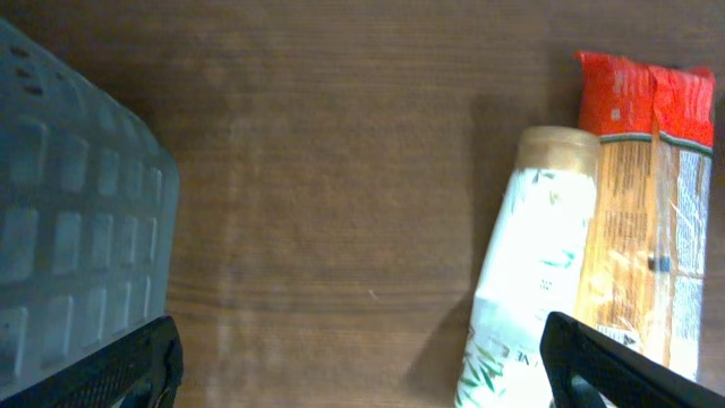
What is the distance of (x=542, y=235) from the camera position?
0.751ft

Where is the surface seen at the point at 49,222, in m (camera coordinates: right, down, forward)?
(-0.126, 0.007, 0.146)

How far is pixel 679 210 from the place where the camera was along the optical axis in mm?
225

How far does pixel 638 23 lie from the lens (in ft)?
0.907

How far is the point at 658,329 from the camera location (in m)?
0.216

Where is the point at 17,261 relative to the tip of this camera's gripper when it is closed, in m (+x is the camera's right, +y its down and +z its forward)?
(-0.125, -0.013, 0.037)

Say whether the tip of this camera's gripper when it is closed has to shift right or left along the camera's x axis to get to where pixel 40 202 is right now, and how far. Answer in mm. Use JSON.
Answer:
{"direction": "left", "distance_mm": 124}

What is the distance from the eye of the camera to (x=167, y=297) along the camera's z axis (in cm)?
27.4

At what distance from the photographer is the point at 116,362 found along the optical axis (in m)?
0.071

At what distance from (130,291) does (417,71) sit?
0.805 ft

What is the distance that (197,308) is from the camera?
10.71 inches

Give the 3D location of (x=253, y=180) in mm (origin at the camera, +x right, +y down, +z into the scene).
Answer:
(-84, -18, 279)

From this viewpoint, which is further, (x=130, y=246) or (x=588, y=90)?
(x=588, y=90)

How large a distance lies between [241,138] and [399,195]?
12.8 centimetres

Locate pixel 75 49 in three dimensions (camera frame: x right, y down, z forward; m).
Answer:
(-0.234, -0.126, 0.295)

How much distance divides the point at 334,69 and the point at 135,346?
0.815 feet

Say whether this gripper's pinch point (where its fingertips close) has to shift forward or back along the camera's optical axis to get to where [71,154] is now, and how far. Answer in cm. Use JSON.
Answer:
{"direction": "forward", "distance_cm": 6.1}

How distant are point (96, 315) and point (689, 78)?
373 millimetres

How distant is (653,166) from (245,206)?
27.5 centimetres

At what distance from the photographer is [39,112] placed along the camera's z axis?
138 millimetres

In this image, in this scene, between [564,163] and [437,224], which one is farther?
[437,224]

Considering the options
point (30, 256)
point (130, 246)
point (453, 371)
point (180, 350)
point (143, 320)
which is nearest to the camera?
point (180, 350)

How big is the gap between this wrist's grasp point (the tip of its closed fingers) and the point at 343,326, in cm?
18.0

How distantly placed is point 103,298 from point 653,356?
0.309 m

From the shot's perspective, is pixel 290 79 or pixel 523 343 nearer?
pixel 523 343

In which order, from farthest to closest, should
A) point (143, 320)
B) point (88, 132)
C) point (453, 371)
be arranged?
point (453, 371)
point (143, 320)
point (88, 132)

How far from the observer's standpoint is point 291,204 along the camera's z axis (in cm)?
27.6
